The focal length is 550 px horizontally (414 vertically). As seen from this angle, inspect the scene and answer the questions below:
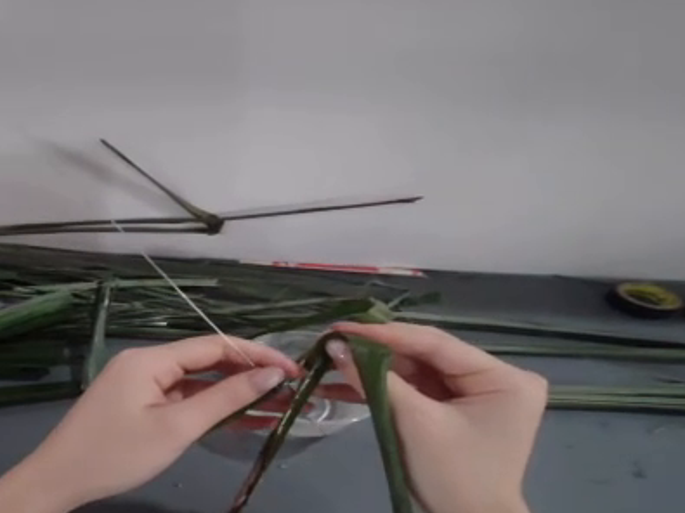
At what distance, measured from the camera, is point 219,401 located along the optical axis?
0.208 metres

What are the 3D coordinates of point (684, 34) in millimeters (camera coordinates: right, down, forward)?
(284, -246, 704)

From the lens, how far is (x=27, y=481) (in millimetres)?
170

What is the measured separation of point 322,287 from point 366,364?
1.160 ft

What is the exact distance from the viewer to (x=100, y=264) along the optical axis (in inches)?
20.59

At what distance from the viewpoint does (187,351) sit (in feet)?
0.695

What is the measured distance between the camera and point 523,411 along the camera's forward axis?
8.89 inches

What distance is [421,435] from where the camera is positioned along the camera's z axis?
217 mm

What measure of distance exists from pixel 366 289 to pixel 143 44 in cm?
35.0

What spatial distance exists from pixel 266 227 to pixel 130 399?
0.410 meters

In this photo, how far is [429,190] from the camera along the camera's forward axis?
63.9 cm

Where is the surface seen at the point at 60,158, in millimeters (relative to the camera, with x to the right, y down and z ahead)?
(-263, -128, 515)

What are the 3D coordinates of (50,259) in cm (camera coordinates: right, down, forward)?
(-28.9, -0.5, 52.2)

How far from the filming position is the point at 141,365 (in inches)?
7.87

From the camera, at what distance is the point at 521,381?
23.1cm

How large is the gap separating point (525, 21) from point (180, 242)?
0.397 m
